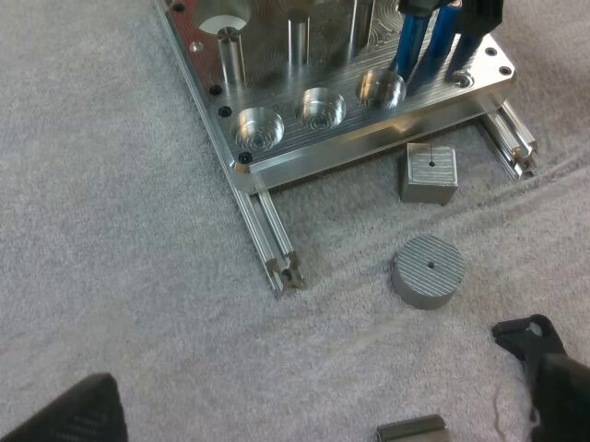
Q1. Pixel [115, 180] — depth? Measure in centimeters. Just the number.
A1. 46.7

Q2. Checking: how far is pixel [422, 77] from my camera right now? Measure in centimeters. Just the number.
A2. 45.0

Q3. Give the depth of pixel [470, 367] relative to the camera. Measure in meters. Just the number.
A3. 0.404

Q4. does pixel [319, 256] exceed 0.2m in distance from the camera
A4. yes

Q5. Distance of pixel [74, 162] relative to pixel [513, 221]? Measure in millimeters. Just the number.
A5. 366

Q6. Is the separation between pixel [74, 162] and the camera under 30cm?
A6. no

